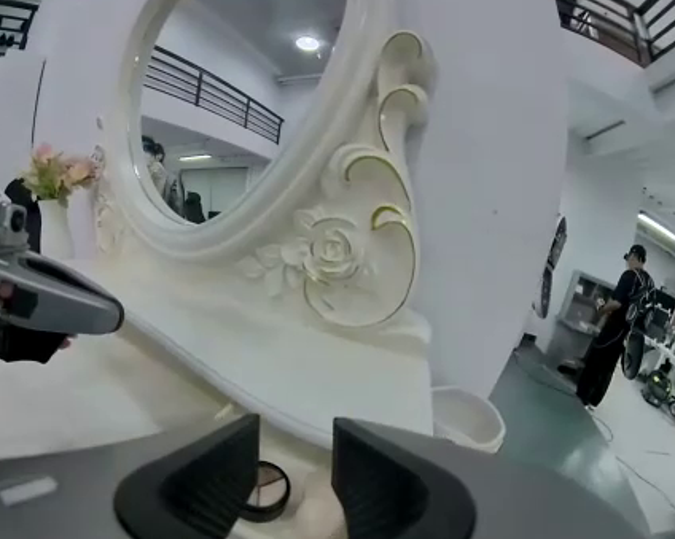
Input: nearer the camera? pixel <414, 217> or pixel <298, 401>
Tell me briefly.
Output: Pixel <298, 401> is in front.
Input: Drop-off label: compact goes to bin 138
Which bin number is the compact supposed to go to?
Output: Bin 138
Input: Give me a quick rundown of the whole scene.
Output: The gripper is over a cream vanity with an oval mirror and a carved rose scroll with gold trim, and a round dark-rimmed item and a pale rounded item sit near the jaws. A vase of pink flowers and part of a grey device are on the left. On the right, a person in dark clothes and a cap stands in a large white room with a railing overhead.
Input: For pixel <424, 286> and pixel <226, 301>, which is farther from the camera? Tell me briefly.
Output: Farther: pixel <226, 301>
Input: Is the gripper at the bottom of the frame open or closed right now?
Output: Open, jaws apart
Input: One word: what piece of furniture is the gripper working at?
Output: Vanity
